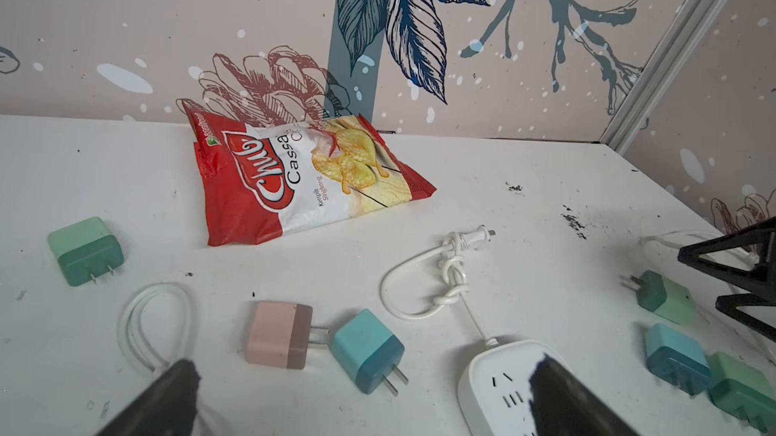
Suppose the image is rotated so its left edge becomes the top edge. Would the teal plug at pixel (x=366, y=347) be above or below the white power strip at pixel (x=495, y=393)?
above
Is the gripper's horizontal pixel coordinate larger or smaller than the white power strip's, when x is measured from the left edge of the camera image?
smaller
